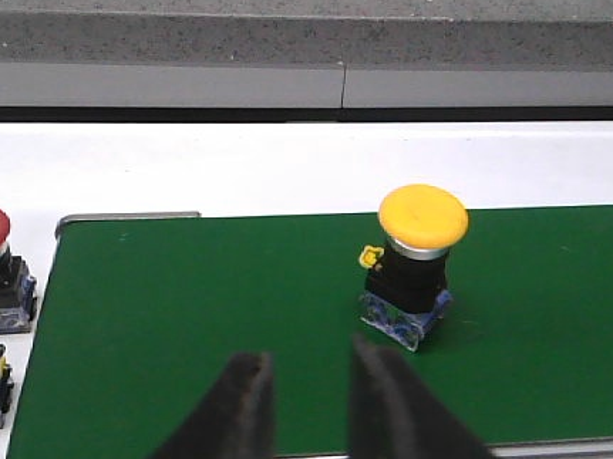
(1) I want to know how far the spot at pixel [238, 34] is from the camera.
A) 52 cm
B) 114 cm
C) 248 cm
Solution: A)
(2) need distance the spot at pixel [344, 343] to the spot at pixel [148, 76]
A) 65 cm
B) 31 cm
Solution: B)
(3) Does the spot at pixel [595, 127] lie beyond 100 cm of the camera?
A) No
B) Yes
Solution: A)
